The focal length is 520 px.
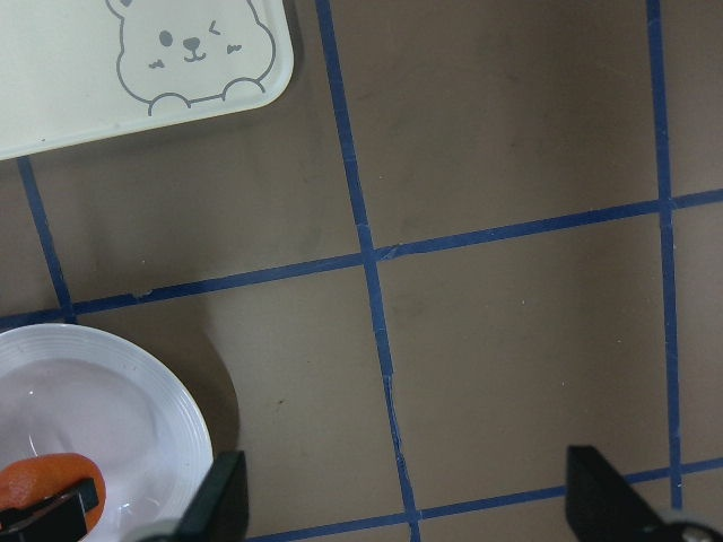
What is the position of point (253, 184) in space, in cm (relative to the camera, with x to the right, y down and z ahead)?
(-8.8, -6.4, 40.1)

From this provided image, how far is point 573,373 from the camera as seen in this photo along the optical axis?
44.1cm

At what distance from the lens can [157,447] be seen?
436mm

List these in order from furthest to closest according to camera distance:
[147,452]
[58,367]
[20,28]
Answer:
[147,452] → [58,367] → [20,28]

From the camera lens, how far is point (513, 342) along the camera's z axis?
1.423 feet

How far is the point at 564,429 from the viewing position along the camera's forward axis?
452 millimetres

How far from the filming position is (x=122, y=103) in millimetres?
384

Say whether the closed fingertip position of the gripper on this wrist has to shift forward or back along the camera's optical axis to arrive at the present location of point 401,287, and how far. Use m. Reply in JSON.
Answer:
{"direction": "forward", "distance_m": 0.262}

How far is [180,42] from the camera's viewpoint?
0.376 meters

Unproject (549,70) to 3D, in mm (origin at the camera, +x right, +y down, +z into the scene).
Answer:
(135, -146, 387)

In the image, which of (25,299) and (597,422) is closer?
(25,299)

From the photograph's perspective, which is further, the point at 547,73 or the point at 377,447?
the point at 377,447

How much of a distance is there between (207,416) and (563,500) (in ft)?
1.060

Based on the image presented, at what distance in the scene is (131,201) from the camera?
402mm

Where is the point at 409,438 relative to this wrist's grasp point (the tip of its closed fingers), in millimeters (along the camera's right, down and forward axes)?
(25, 88, 291)

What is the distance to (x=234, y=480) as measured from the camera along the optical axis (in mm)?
132

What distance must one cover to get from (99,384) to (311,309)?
0.594 feet

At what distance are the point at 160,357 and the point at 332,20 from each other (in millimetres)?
296

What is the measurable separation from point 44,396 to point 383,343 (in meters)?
0.280

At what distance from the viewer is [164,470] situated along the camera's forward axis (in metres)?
0.436

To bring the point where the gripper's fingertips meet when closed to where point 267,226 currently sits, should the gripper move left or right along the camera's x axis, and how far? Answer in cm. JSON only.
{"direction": "left", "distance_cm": 9.0}

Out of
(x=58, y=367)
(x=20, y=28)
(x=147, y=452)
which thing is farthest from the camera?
(x=147, y=452)

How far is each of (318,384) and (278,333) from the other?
55 mm

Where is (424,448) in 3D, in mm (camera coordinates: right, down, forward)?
(48, 157, 453)

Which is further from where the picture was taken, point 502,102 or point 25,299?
point 25,299

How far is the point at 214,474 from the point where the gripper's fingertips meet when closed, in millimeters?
58

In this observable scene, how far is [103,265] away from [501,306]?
320 millimetres
